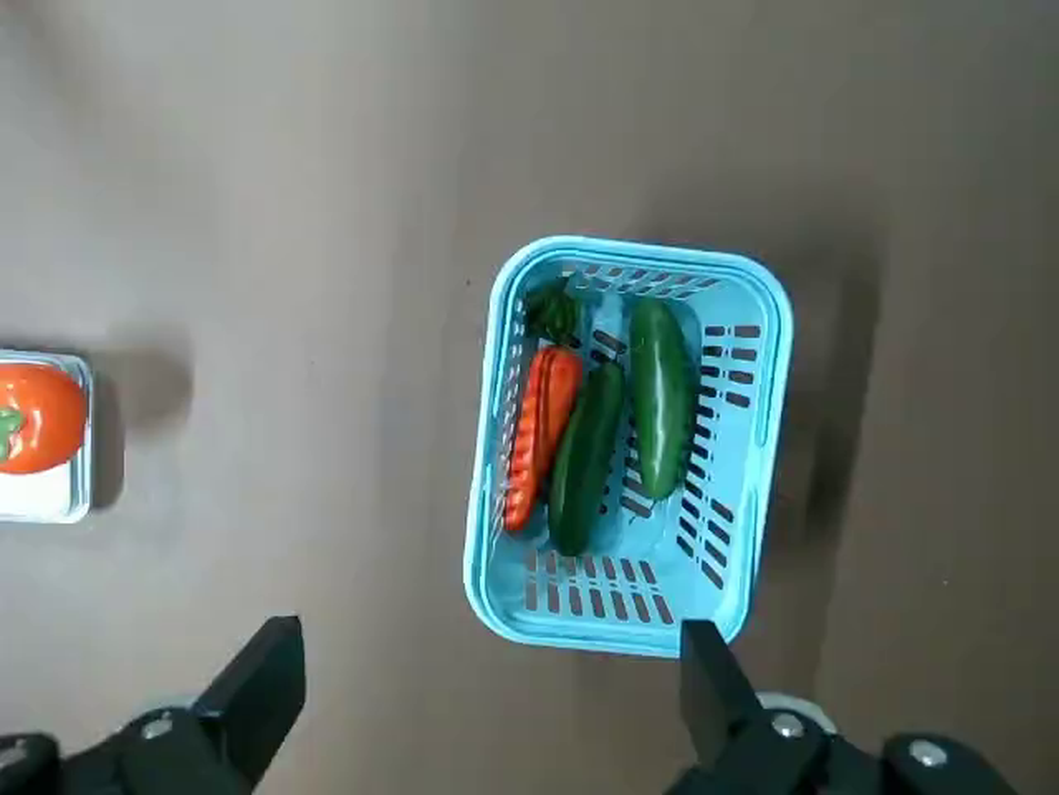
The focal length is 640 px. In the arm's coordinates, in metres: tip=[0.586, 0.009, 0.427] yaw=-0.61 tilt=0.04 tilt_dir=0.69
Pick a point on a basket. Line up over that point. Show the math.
Basket: pixel (629, 439)
Spot straight below the gripper: (518, 428)
Offset right in the image ~ 0.099 m
Offset up in the image ~ -0.016 m
Image right, in the arm's axes = (cos(yaw), sin(yaw)) = (cos(-0.61), sin(-0.61)) = (0.820, -0.573)
Image up, in the arm's axes = (-sin(yaw), cos(yaw)) = (0.573, 0.820)
Move = offset right * image right + offset up * image up = 0.099 * (0.820, -0.573) + (-0.016) * (0.573, 0.820) = (0.072, -0.070) m
New position = tip + move = (0.586, 0.009) + (0.072, -0.070) = (0.658, -0.061) m
Length of the move = sqrt(0.072**2 + (-0.070)**2) = 0.100 m
Lined up before moving (within 0.02 m)? 0.100 >= 0.02, so no
